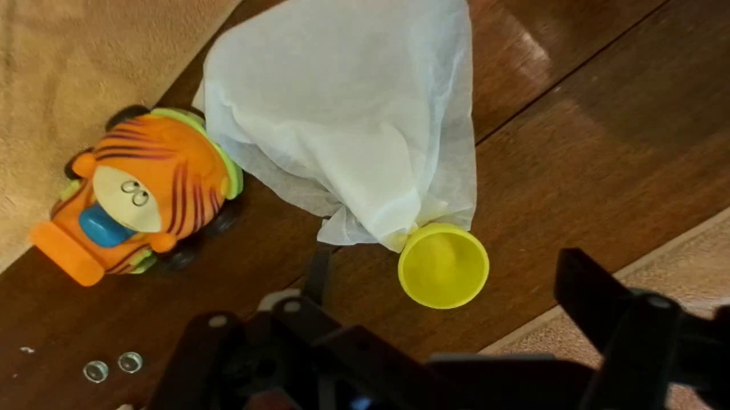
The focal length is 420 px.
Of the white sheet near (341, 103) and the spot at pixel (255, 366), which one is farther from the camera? The farther one is the white sheet near (341, 103).
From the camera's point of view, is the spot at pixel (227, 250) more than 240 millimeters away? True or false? True.
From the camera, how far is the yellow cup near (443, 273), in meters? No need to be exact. Approximately 0.30 meters.
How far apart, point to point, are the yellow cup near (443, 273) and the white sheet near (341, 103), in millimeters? Around 138 millimeters, point to point.
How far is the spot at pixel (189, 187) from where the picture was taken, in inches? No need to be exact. 10 inches or so.
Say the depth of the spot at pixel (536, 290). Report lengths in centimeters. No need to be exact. 32 centimeters or so.
